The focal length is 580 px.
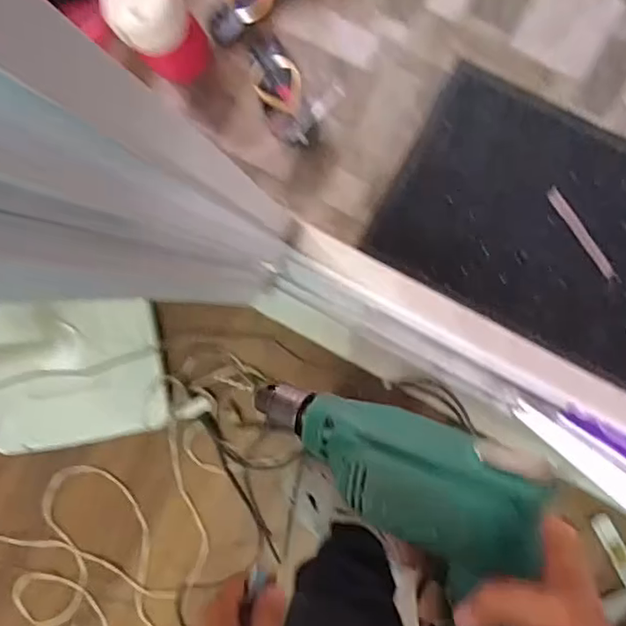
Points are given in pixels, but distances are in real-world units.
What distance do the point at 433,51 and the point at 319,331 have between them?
0.565 m

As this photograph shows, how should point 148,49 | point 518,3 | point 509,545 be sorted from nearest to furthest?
1. point 509,545
2. point 148,49
3. point 518,3

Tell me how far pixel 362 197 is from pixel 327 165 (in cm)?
9.6

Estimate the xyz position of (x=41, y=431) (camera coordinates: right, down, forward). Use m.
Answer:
(-0.543, 0.237, 1.153)

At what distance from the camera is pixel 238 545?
3.752 feet

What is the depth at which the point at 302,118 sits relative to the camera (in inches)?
43.98

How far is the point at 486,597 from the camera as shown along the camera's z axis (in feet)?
1.003

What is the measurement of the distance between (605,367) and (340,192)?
60.3cm

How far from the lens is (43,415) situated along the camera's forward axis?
45.00 inches

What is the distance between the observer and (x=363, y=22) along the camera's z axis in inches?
43.07

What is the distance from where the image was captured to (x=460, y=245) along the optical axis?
3.529 feet

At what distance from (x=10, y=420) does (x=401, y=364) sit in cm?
77.6

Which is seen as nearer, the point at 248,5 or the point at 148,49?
the point at 148,49

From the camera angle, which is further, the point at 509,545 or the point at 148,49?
the point at 148,49

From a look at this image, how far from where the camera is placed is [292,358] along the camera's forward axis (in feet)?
3.729

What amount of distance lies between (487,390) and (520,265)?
24.4 centimetres

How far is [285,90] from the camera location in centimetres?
111.1

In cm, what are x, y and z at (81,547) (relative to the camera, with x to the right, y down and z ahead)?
(-48.1, 48.7, 119.6)

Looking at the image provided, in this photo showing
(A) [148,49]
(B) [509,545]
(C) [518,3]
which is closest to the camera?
(B) [509,545]

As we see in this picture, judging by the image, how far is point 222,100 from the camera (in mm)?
1177

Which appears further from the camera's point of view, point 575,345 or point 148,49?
point 575,345

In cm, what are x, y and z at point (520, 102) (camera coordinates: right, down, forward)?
(37.7, -38.3, 104.8)

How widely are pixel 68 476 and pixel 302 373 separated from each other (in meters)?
0.541
